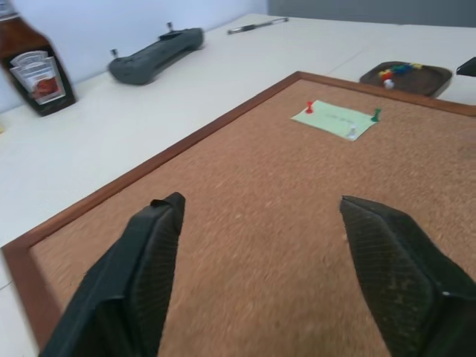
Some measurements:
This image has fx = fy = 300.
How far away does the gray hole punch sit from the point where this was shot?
It's 48.7 centimeters away.
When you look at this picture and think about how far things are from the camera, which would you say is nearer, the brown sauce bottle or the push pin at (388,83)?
The push pin is closer to the camera.
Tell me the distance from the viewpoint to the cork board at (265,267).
Around 18.7 centimeters.
